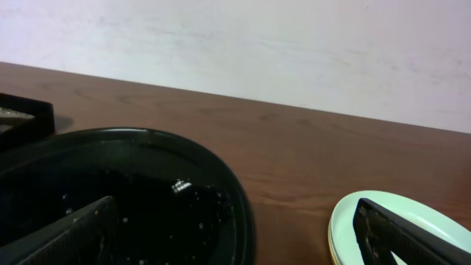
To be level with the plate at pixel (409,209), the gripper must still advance 0.167 m.
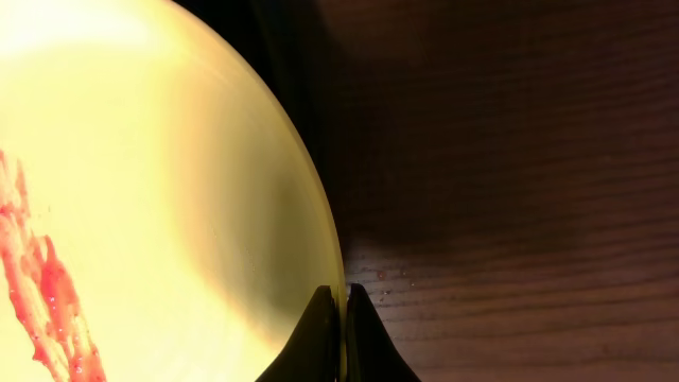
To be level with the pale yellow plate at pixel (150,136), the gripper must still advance 0.032 m.
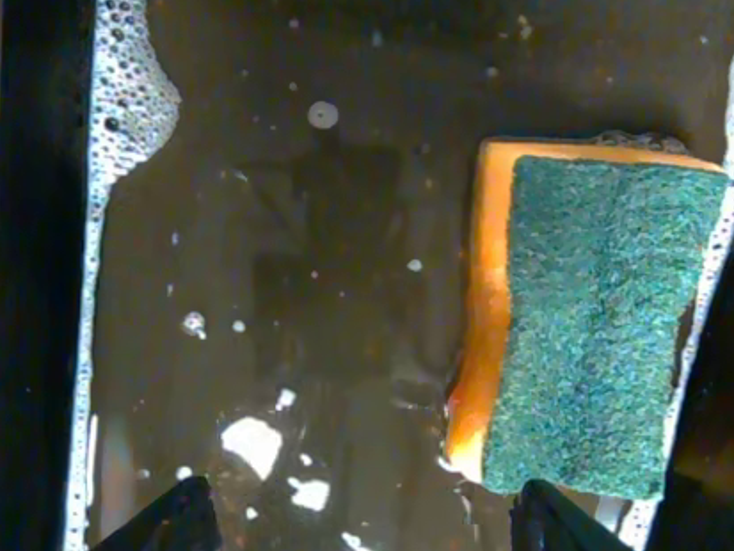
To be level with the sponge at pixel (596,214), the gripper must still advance 0.062 m.
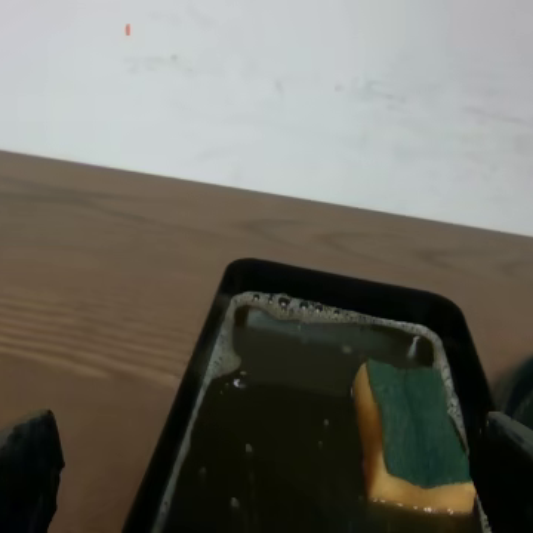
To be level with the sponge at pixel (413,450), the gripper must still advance 0.123 m.
